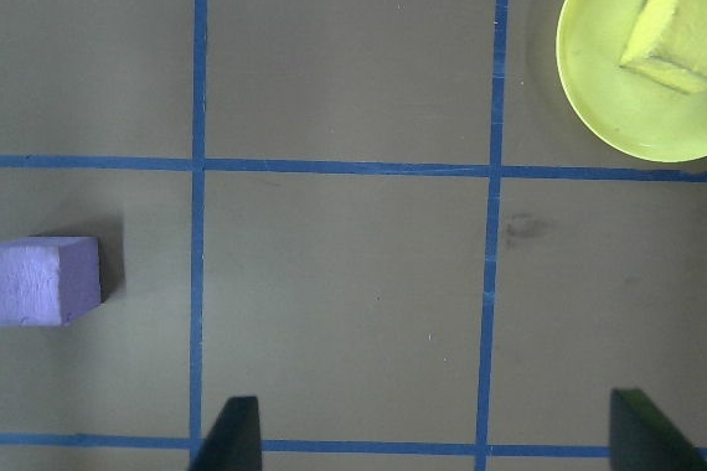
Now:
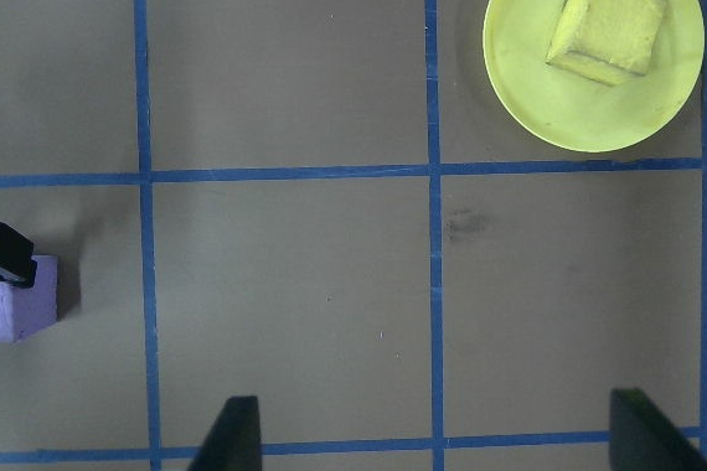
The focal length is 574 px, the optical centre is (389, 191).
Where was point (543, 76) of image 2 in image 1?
[615, 79]
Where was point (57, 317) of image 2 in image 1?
[101, 300]
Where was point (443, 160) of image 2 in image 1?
[504, 162]
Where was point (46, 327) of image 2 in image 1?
[91, 310]
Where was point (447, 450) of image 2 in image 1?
[489, 458]
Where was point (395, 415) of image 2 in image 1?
[439, 419]
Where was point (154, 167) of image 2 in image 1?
[207, 155]
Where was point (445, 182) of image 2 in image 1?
[505, 185]
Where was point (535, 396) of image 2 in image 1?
[583, 408]
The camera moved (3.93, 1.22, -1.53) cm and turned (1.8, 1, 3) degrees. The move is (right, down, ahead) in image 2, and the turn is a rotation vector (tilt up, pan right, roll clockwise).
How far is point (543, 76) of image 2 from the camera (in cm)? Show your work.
Match in image 1: (615, 79)
Lens distortion: small
With the camera's turn undone = (615, 79) rotated by (-1.8, -1, -3) degrees = (597, 87)
Disparity in x = 597 - 543 = 54 px
Pixels from centre = 597 - 389 = 208 px
Depth = (focal length · move right - pixels from centre · move ahead) / disparity = (574 · 3.93 - 208 · (-1.53)) / 54 = (2255.82 - (-318.24)) / 54 = 2574.06 / 54 = 47.7 cm
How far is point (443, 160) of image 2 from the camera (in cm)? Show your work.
Match in image 1: (504, 162)
Lens distortion: small
With the camera's turn undone = (504, 162) rotated by (-1.8, -1, -3) degrees = (492, 174)
Disparity in x = 492 - 443 = 49 px
Pixels from centre = 492 - 389 = 103 px
Depth = (focal length · move right - pixels from centre · move ahead) / disparity = (574 · 3.93 - 103 · (-1.53)) / 49 = (2255.82 - (-157.59)) / 49 = 2413.41 / 49 = 49.3 cm
